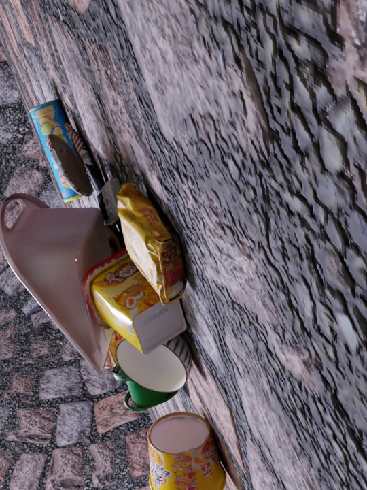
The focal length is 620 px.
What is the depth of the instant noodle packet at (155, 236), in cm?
75.2
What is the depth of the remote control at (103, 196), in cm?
111.4
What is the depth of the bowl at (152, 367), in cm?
95.3
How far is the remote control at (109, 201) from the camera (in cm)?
100.9
